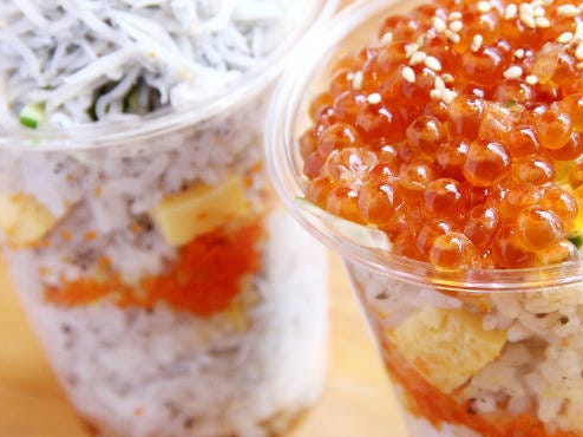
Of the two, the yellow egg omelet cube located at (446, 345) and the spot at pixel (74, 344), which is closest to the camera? The yellow egg omelet cube located at (446, 345).
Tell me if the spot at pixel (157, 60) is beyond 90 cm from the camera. No.
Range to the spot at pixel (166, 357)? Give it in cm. 41.1 cm.
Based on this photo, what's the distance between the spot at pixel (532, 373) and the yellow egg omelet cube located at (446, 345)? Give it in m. 0.016 m.
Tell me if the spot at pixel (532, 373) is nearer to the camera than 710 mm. Yes.
